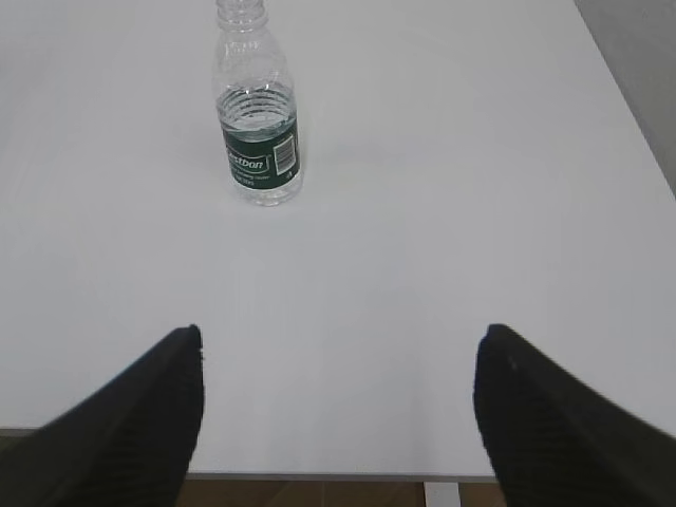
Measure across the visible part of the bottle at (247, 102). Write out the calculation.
Physical size ≈ 5.7 cm
Endpoints: (215, 106), (294, 98)
Size in pixels = √((294 - 215)² + (106 - 98)²) = 79 px
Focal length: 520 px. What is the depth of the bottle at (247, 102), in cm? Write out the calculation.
Distance from the camera = focal length × physical size / size in pixels = 520 × 5.7 / 79 = 37.5 cm
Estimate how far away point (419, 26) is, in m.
0.611
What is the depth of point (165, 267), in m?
0.404
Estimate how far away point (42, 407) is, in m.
0.336
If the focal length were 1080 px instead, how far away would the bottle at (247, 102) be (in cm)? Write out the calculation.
Distance from the camera = focal length × physical size / size in pixels = 1080 × 5.7 / 79 = 77.9 cm
